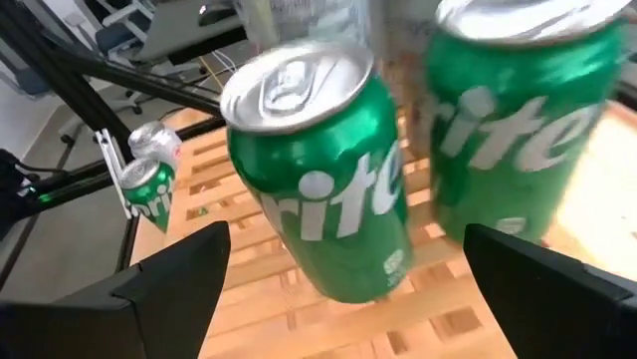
Which way, left or right in the camera view, would the green Sprite can located at (309, 110) need to slide to close the horizontal gap with the silver can located at (153, 140)?
Left

Is the silver can located at (153, 140) lost if only the right half of the frame is kept?
Yes

